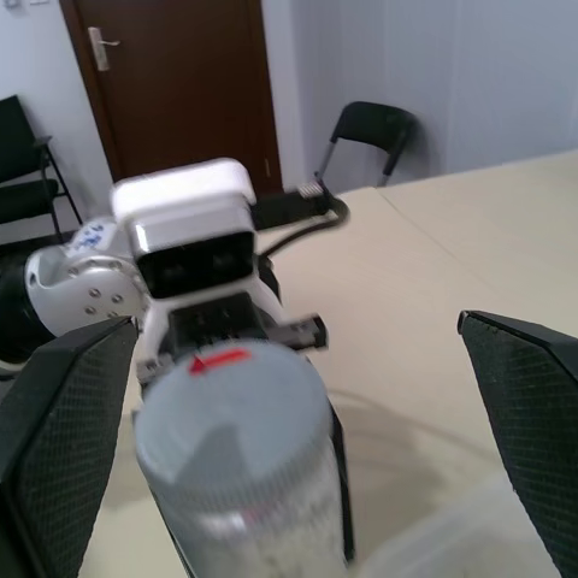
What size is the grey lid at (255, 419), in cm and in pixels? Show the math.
True size ≈ 4.8 cm
Edges: (136, 449), (328, 401)
Apparent size = √((328 − 136)² + (449 − 401)²) = 198 px
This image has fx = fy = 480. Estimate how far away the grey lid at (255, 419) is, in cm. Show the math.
Depth = focal length × true size ÷ apparent size = 480 × 4.8 ÷ 198 = 11.6 cm
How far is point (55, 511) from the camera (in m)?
0.063
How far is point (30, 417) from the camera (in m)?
0.061
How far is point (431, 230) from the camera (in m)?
0.588
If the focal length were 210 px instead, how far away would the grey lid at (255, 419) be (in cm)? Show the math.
Depth = focal length × true size ÷ apparent size = 210 × 4.8 ÷ 198 = 5.1 cm
